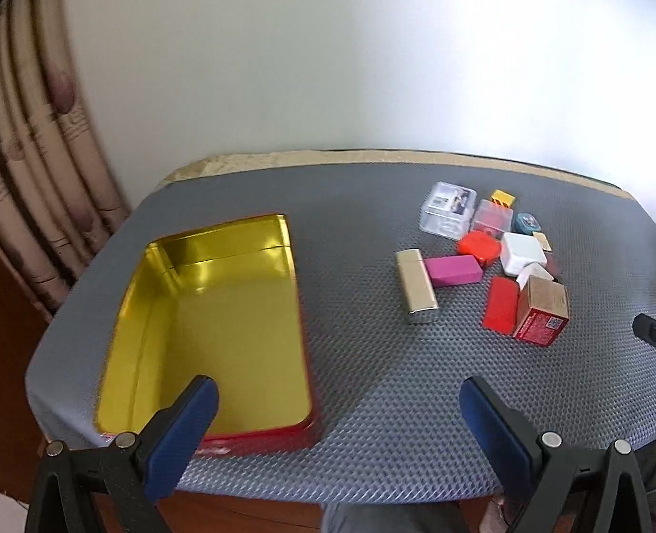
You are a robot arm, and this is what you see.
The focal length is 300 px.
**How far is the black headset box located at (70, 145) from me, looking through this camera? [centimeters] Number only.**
no black headset box in this image

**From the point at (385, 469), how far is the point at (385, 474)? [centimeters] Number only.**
0.5

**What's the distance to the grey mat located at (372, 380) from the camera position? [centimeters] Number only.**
22.6

